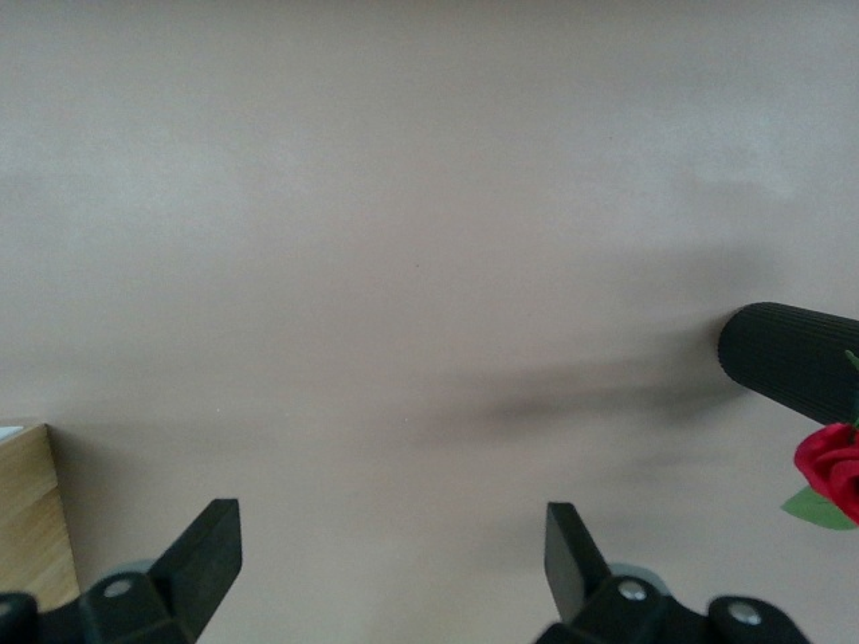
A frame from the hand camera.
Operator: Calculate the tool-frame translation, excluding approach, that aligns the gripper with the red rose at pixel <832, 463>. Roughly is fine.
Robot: The in-plane displacement from the gripper axis to the red rose at pixel <832, 463> amounts to 213 mm right and 22 mm down.
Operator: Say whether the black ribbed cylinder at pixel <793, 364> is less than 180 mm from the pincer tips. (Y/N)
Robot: N
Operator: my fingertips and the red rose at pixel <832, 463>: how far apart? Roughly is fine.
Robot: The gap between the jaw tips and the red rose at pixel <832, 463> is about 233 mm.
